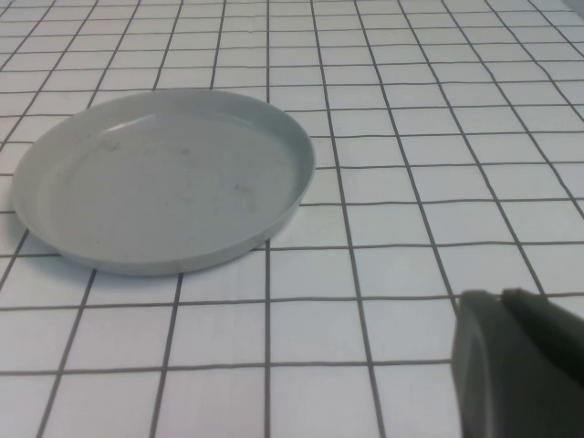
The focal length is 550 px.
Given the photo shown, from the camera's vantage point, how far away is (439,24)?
23.12 inches

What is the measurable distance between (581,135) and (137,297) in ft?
1.13

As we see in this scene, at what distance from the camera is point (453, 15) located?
60.4 cm

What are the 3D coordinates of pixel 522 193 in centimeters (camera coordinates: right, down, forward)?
(15.4, -2.5, 37.0)

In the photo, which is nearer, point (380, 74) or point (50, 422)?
point (50, 422)

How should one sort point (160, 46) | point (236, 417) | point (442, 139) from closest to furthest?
point (236, 417) < point (442, 139) < point (160, 46)

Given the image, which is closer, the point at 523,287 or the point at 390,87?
the point at 523,287

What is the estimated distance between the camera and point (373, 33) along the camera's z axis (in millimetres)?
573

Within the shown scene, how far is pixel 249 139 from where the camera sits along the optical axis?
41.7 centimetres

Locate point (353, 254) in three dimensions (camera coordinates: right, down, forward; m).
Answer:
(0.038, 0.014, 0.328)

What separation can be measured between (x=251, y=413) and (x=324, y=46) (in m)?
0.40

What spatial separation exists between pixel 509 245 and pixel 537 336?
9.99 inches

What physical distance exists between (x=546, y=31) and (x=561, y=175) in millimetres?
260

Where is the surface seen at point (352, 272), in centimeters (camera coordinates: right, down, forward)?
(3.6, 2.4, 31.7)

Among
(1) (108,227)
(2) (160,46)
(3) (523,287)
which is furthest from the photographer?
(2) (160,46)

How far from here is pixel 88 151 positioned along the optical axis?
0.40 m

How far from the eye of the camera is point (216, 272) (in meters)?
0.32

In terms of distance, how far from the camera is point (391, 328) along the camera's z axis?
287mm

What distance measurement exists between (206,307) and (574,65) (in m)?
0.42

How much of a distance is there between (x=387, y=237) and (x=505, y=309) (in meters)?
0.23

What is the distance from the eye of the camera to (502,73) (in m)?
0.50

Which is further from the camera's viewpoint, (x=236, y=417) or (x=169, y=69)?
(x=169, y=69)

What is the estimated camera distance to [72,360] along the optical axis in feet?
0.90
